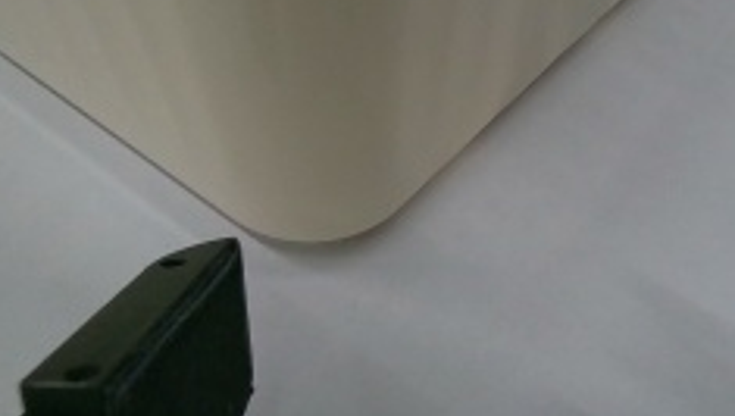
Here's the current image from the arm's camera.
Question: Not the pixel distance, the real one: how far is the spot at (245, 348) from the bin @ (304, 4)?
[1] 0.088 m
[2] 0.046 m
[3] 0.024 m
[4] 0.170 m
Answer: 2

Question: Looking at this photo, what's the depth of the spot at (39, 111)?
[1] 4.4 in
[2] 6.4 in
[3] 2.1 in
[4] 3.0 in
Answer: 2

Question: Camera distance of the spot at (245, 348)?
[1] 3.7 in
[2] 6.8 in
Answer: 1

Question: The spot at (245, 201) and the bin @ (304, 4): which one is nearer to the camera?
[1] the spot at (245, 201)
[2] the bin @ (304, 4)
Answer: 2

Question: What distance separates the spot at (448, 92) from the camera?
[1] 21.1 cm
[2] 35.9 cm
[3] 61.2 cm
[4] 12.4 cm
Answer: 4

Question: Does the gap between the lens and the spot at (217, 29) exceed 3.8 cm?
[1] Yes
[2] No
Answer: 1

